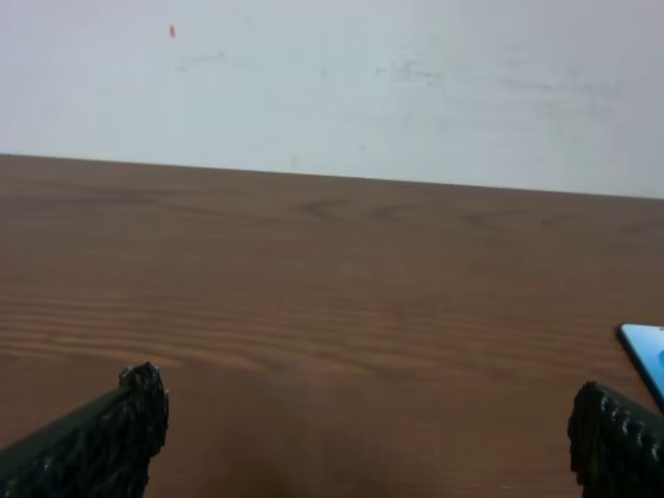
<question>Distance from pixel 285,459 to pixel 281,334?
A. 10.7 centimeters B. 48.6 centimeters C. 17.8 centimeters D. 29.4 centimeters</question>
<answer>A</answer>
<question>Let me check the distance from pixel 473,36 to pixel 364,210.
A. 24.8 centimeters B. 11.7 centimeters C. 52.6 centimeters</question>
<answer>A</answer>
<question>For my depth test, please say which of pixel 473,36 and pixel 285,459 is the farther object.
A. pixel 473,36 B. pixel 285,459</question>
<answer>A</answer>
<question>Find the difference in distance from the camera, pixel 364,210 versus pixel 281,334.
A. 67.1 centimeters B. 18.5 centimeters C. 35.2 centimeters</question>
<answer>B</answer>
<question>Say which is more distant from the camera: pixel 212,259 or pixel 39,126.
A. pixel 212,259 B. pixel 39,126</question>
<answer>B</answer>
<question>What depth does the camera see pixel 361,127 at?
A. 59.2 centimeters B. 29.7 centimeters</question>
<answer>A</answer>
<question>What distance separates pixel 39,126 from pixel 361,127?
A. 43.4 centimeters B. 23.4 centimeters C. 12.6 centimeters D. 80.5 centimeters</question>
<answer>A</answer>
